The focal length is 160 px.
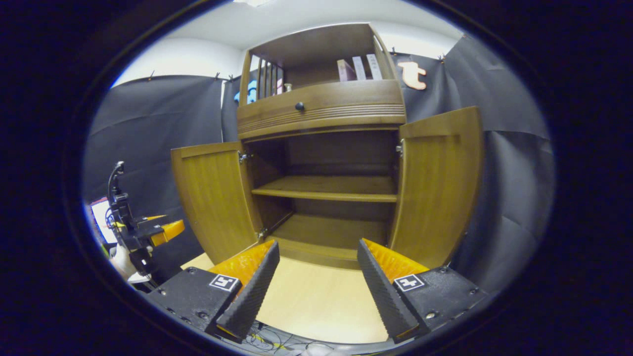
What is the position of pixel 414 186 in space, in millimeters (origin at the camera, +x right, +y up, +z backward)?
(202, -9, -286)

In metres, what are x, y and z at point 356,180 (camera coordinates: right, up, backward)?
(0.156, 0.007, -0.626)

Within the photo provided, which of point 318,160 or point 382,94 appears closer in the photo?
point 382,94

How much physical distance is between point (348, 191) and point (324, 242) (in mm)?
317

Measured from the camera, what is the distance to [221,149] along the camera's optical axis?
0.476 metres

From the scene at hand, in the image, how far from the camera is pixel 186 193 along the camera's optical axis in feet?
1.227

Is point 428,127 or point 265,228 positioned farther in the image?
point 265,228

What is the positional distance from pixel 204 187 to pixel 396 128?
61.9 centimetres

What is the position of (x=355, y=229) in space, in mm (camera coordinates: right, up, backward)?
(188, -265, -733)

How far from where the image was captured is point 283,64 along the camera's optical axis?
0.714 meters

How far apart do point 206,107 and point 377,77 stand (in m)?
1.293

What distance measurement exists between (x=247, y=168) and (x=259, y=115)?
0.808ft

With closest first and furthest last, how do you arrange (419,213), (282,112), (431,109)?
(419,213) < (282,112) < (431,109)

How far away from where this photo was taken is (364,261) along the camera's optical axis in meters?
0.118

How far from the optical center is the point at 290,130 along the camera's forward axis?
45.4 centimetres

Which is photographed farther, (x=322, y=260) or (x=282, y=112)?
(x=322, y=260)

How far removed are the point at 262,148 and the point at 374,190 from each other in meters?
0.518

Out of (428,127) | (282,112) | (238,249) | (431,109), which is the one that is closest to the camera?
(428,127)

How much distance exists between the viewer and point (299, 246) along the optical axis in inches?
24.73

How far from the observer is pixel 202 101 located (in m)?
0.888

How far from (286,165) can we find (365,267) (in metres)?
0.830

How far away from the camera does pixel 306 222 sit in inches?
33.54

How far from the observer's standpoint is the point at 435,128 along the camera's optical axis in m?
0.166
